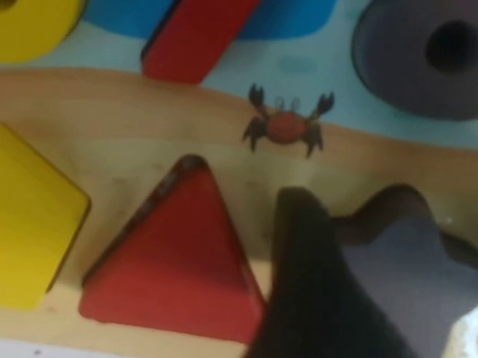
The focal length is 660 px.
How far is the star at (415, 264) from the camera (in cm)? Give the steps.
Real size ≈ 2.5 cm
Endpoints: (367, 205), (458, 317)
Size in the image = √((458 − 367)² + (317 − 205)²) = 144 px
Depth = focal length × real size ÷ size in the image = 660 × 2.5 ÷ 144 = 11.5 cm
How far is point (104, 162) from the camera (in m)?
0.12
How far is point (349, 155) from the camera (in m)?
0.12
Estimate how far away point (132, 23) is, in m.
0.12
